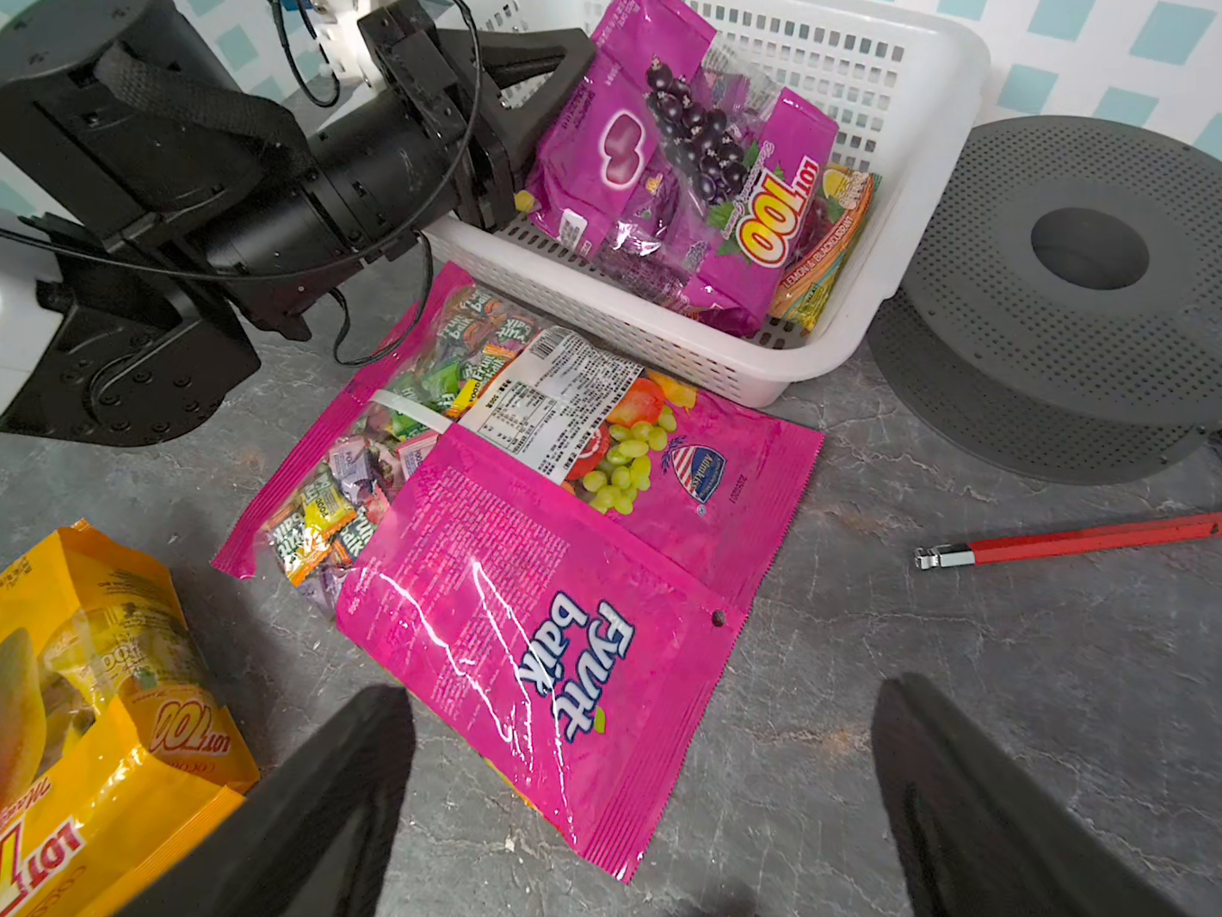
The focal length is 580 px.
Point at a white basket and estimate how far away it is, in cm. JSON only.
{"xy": [891, 67], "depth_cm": 37.8}
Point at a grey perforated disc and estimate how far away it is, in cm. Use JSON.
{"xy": [1179, 333], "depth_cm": 27.9}
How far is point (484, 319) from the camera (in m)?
0.380
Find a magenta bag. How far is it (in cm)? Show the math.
Position in the image: (680, 164)
Opposite edges: (572, 98), (806, 214)
Apparent span = √((806 − 572)² + (214 − 98)²) = 261 px
Physical span ≈ 14.1 cm
Depth = focal length × physical span ÷ apparent span = 580 × 14.1 ÷ 261 = 31.3 cm
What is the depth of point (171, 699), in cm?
26.1
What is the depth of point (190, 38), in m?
0.207
